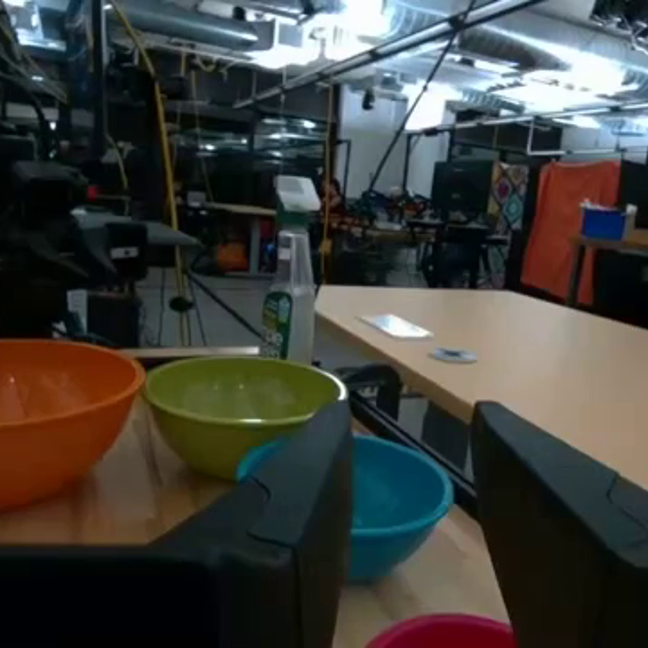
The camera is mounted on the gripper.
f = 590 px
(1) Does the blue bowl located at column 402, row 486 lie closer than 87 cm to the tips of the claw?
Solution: Yep.
